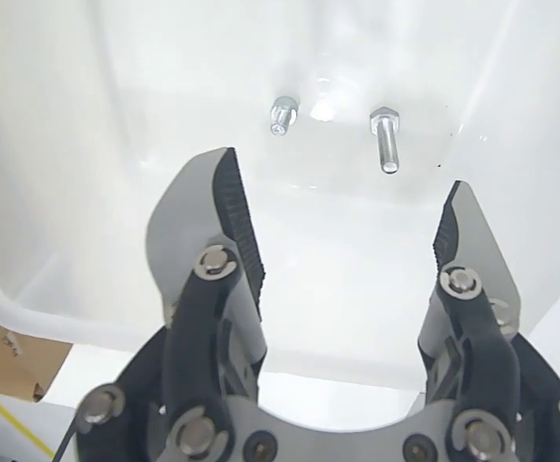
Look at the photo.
Q: In terms of distance to the camera, which is greater: the spot at pixel (450, 364) or the spot at pixel (390, 84)?
A: spot at pixel (390, 84)
Q: Camera-to-spot at pixel (411, 163) range (inches)? Number only.
A: 7.4
Q: Judging from the image, how far is the spot at pixel (411, 163) from the spot at pixel (72, 64) (inches)? Number only.
A: 6.7
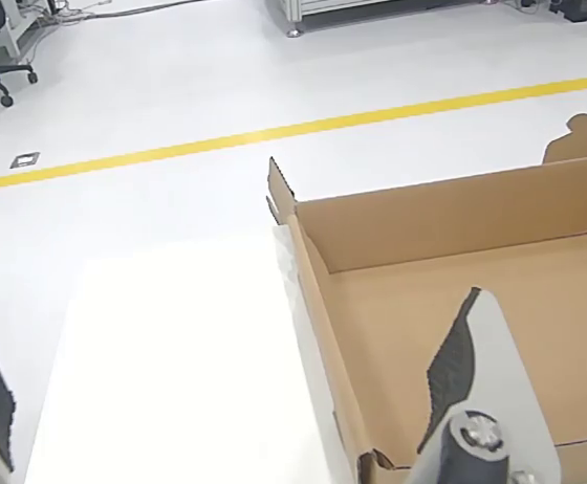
Q: In terms of distance to the camera, which is greater: the spot at pixel (562, 454) or the spot at pixel (100, 337)?
A: spot at pixel (100, 337)
Q: Camera-to-spot at pixel (422, 49) range (inches)? Number only.
A: 106.5
Q: Judging from the image, how far is the spot at pixel (562, 454) from the spot at pixel (488, 50) (inches)? Number only.
A: 106.5
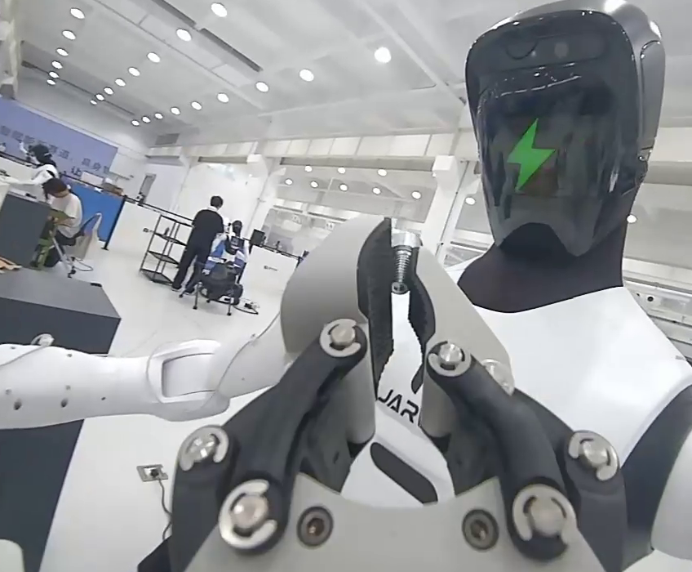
Q: In terms of distance to the camera, which is greater: the spot at pixel (613, 548) or the spot at pixel (289, 129)?
A: spot at pixel (289, 129)
Q: Camera-to-spot at pixel (200, 100) range (inches)? Number only.
A: 320.9
Q: Judging from the image, how far is the spot at pixel (250, 265) from the spot at pixel (211, 80) (inches)? Number only.
A: 147.5
